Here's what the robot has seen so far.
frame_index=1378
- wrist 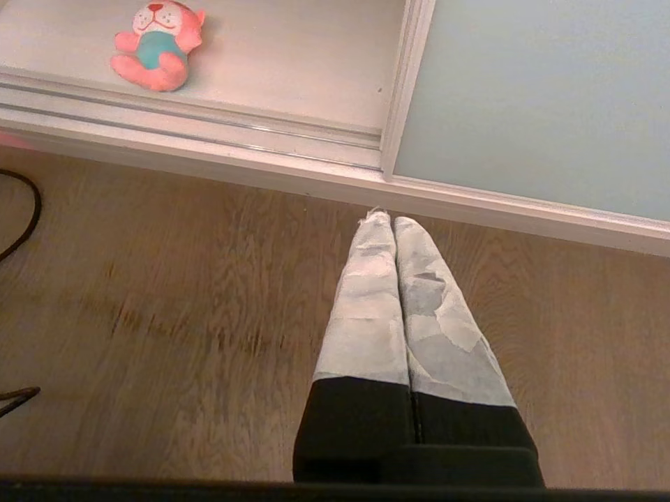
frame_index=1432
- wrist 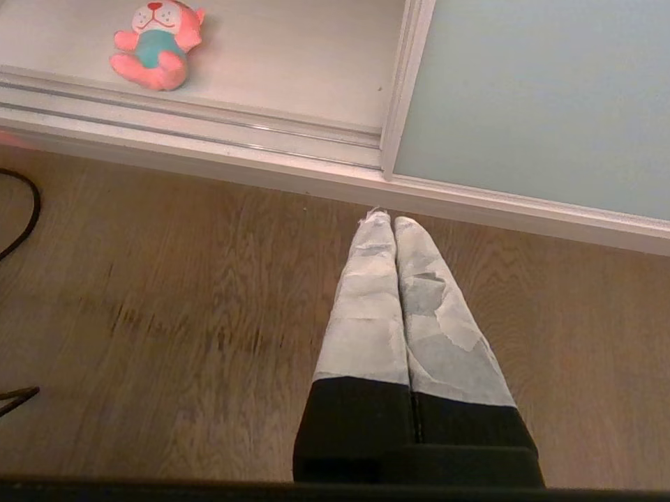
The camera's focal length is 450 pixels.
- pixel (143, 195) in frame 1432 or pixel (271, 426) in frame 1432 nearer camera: pixel (271, 426) in frame 1432
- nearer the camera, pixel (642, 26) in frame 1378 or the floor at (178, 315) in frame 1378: pixel (642, 26) in frame 1378
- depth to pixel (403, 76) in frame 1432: 53.7 centimeters
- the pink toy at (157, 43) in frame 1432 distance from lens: 74.8 centimeters
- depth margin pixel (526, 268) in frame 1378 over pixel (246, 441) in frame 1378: 12.6 centimeters
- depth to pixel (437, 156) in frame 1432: 67.6 centimeters
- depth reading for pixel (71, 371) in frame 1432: 69.4 centimeters
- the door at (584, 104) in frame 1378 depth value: 53.6 centimeters
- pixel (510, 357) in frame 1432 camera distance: 72.6 centimeters
